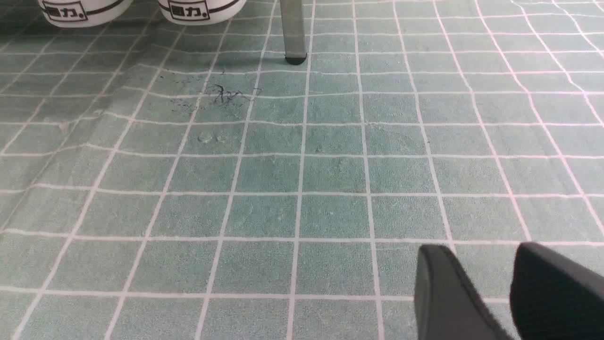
the spot at (74,39) or the spot at (179,202) farther away = The spot at (74,39).
excess range of the spot at (368,157) relative to the spot at (121,252) = 0.047 metres.
depth order the spot at (414,75) vs the spot at (36,176) - farther = The spot at (414,75).
the spot at (375,112) distance from lens = 0.350 metres.
Euclidean the spot at (121,252)–the spot at (179,202) = 0.048 metres.
Euclidean distance the spot at (414,75) to the spot at (368,157) = 0.116 metres.
the spot at (375,112) → the spot at (36,176) length = 0.266 metres.
